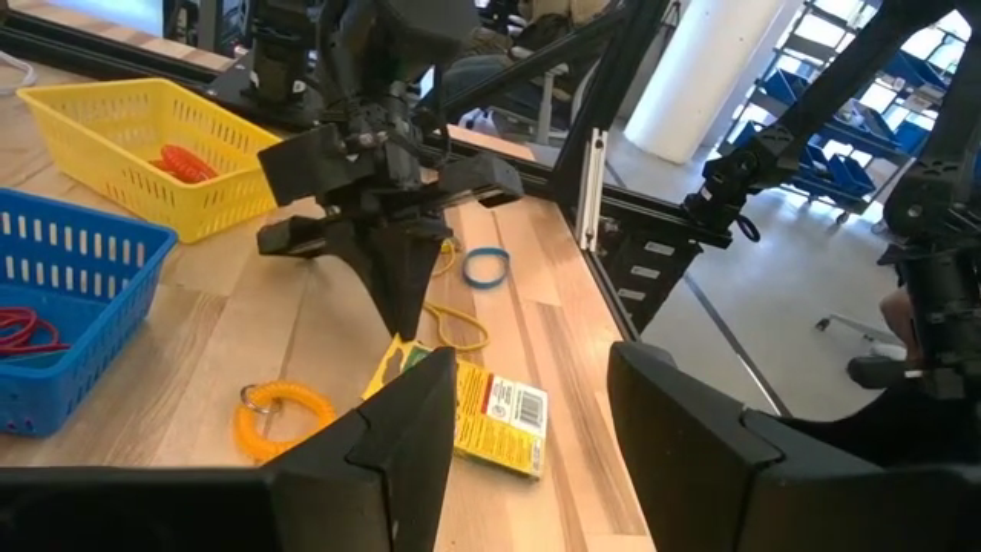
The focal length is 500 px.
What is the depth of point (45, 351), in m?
0.250
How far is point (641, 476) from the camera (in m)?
0.089
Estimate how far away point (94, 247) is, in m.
0.271
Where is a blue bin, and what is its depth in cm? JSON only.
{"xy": [83, 255], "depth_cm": 27.2}
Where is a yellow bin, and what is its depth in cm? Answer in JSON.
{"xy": [108, 121], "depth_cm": 39.1}
